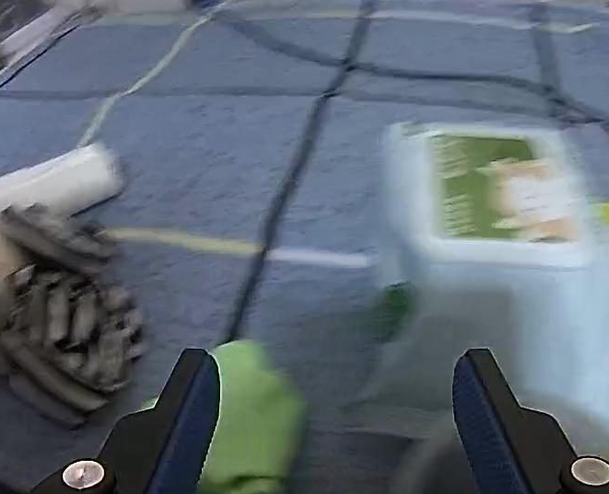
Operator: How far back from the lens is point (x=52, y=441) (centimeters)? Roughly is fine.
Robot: The distance from the camera to point (x=52, y=441) is 21 centimeters.
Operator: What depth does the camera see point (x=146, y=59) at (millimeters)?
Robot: From where the picture was taken, point (x=146, y=59) is about 483 millimeters away.
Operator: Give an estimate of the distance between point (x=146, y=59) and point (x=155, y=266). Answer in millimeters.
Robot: A straight line from point (x=146, y=59) to point (x=155, y=266) would be 274 millimeters long.
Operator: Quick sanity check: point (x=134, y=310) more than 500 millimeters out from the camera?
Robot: no
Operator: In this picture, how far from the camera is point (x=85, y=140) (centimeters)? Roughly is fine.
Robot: Measured from the camera, point (x=85, y=140) is 39 centimeters away.
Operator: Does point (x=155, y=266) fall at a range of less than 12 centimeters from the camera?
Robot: no
